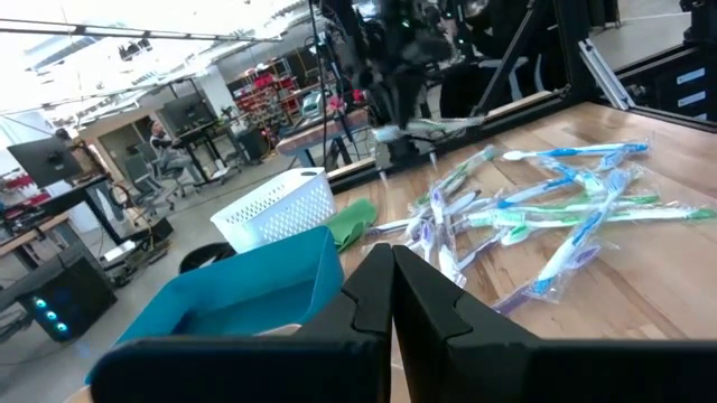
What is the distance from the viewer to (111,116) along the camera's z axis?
467.4 centimetres

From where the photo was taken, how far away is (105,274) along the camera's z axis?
11.394 ft

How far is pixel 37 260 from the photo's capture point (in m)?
3.342

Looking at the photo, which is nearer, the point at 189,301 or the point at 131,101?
the point at 189,301

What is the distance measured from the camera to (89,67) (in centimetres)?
450.7

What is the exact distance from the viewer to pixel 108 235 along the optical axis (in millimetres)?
4309

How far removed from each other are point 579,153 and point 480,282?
0.286 m

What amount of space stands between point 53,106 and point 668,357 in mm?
5992

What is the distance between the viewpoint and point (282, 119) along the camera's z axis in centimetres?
502.7

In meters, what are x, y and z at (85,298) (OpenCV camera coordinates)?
(-2.462, 0.834, 3.206)

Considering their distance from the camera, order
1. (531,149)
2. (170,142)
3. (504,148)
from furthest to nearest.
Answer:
1. (170,142)
2. (504,148)
3. (531,149)

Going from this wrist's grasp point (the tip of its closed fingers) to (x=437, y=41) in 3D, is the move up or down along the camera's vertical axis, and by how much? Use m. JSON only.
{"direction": "up", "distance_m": 0.219}

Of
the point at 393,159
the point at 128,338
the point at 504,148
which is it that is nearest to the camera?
the point at 128,338

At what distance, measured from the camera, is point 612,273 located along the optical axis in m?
0.311

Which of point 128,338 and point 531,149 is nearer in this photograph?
point 128,338

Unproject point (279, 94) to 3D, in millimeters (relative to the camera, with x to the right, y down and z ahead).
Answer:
(-1113, -1511, 4943)

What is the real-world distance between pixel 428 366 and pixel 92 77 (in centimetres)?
586.6

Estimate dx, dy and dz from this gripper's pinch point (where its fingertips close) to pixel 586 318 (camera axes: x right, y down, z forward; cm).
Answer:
(16.7, 7.0, 17.3)

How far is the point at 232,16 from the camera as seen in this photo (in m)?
4.571

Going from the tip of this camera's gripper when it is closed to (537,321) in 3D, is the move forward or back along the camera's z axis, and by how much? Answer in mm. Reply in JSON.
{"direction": "forward", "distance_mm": 189}

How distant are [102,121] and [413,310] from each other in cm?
577.6

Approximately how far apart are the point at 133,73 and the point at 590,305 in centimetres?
564.2

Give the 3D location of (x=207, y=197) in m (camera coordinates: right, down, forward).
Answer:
(-2.145, -0.106, 5.062)

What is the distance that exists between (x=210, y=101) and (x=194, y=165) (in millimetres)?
917

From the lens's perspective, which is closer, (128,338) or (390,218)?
(128,338)

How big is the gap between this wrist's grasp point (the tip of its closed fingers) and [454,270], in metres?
0.294

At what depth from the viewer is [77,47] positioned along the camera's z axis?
14.478ft
